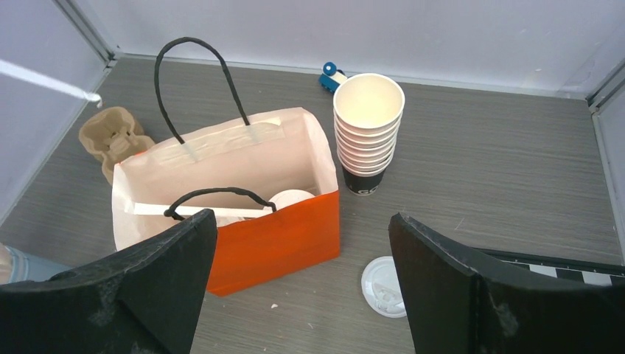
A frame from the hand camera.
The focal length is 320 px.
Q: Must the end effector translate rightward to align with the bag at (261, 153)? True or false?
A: False
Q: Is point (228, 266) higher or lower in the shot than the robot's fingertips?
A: Lower
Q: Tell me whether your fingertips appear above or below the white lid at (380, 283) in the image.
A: Above
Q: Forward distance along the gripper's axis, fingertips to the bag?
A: 8.1 inches
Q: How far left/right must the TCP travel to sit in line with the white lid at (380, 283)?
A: 4.6 inches right
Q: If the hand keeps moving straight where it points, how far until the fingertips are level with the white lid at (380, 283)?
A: 4.5 inches
